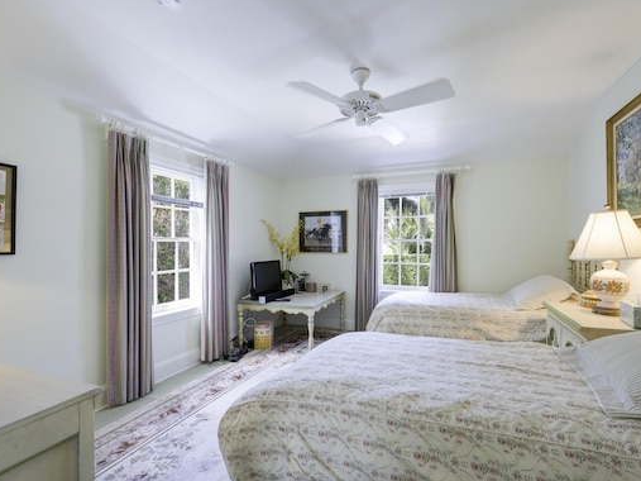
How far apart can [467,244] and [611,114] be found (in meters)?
1.96

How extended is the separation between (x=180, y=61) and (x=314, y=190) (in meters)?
2.81

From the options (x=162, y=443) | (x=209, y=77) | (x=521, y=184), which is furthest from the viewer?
(x=521, y=184)

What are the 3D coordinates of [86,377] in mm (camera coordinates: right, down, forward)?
(-1709, 1008, 2368)

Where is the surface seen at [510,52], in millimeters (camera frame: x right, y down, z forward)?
(1242, -1224, 2074)

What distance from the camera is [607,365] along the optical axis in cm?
123

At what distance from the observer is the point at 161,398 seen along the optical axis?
102 inches

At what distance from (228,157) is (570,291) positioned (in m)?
3.74

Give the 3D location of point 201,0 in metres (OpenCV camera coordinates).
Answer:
(-0.61, -1.23, 1.68)

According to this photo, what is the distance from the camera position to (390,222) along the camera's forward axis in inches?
181

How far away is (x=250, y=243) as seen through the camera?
4.29 metres

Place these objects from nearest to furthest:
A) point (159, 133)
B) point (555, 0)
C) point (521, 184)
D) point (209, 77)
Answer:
point (555, 0) < point (209, 77) < point (159, 133) < point (521, 184)

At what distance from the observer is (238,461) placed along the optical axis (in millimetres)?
1304

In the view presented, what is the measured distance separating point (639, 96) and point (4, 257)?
4.07 m

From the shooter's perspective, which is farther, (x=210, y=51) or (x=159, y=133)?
(x=159, y=133)

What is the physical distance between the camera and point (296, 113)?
3065mm

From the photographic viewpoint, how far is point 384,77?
2372mm

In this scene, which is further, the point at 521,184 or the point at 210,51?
the point at 521,184

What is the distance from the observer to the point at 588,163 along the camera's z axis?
2.99m

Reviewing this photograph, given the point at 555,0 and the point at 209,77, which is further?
the point at 209,77

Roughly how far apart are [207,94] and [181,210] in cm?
122

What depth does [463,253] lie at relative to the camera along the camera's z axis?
13.4ft

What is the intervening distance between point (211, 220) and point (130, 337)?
1.38 metres
